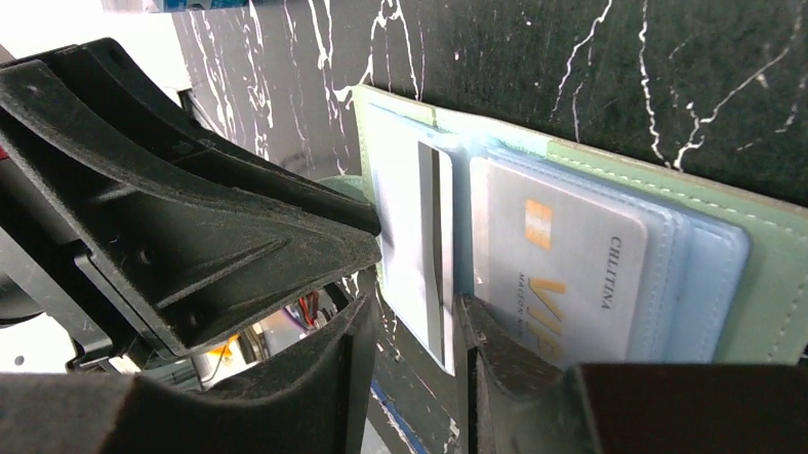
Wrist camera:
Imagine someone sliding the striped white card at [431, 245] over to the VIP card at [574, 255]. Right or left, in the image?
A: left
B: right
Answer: B
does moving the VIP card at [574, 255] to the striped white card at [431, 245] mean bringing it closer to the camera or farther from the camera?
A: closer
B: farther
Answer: B
